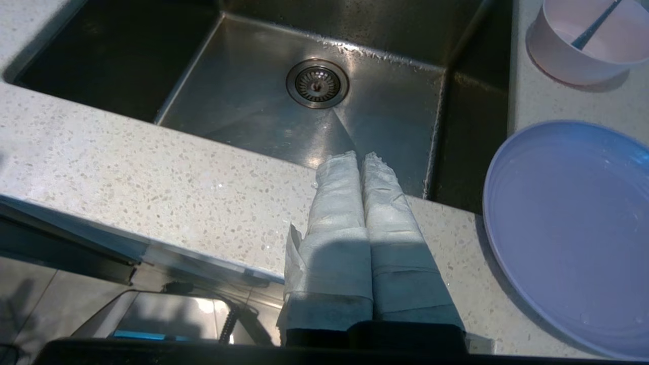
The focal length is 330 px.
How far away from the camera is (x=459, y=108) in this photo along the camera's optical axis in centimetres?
52.9

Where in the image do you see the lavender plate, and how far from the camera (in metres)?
(568,223), 0.278 metres

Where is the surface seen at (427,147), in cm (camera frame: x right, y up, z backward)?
(18.2, 6.6, -58.8)

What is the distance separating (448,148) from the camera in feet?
1.708

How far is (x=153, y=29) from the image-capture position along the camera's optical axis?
519mm

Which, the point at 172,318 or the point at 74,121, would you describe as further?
the point at 172,318

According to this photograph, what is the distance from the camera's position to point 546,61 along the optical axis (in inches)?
13.88

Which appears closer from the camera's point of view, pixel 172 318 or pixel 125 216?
pixel 125 216

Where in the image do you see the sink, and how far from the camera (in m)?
[243,107], 0.610 m

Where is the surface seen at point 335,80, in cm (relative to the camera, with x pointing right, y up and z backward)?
(1.9, 20.5, -64.6)

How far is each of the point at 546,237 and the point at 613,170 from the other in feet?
0.341

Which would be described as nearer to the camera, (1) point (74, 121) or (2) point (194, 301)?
(1) point (74, 121)

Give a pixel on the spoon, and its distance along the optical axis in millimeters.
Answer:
(593,25), 366 millimeters

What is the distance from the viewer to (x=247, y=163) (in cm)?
30.1

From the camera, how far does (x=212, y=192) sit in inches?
11.38

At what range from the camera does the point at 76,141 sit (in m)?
0.301

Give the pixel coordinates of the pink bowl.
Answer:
(583, 46)

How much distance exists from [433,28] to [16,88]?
58.8 centimetres

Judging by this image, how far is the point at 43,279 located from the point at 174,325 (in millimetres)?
739

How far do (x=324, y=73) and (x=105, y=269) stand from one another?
0.928m

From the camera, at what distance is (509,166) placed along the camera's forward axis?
297mm
